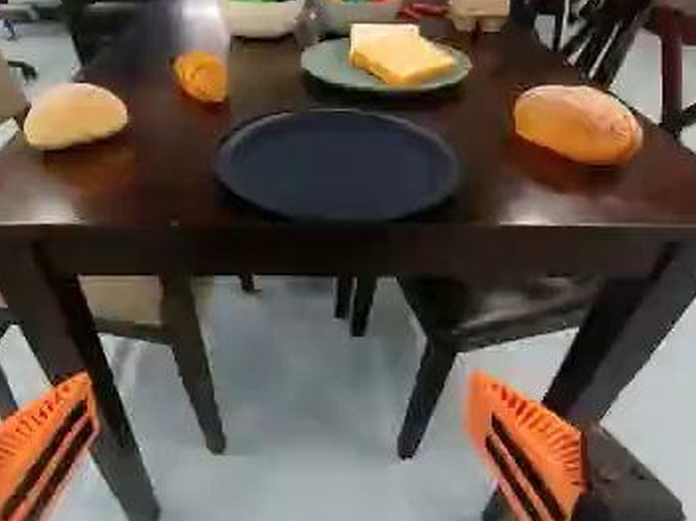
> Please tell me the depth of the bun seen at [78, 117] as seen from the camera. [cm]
From the lens, the bun seen at [78, 117] is about 51.3 cm away.
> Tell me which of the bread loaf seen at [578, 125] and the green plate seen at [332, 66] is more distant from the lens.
Of the pair the bread loaf seen at [578, 125] and the green plate seen at [332, 66], the one farther out is the green plate.
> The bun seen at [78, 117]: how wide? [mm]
The bun seen at [78, 117] is approximately 66 mm in width.
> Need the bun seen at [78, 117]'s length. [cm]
A ruler laid along the bun seen at [78, 117] would read about 11.1 cm.
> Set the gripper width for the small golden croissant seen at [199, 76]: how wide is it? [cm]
In reality, the small golden croissant seen at [199, 76] is 7.5 cm wide.
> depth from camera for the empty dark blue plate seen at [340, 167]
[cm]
The distance between the lens and the empty dark blue plate seen at [340, 167] is 49.3 cm.
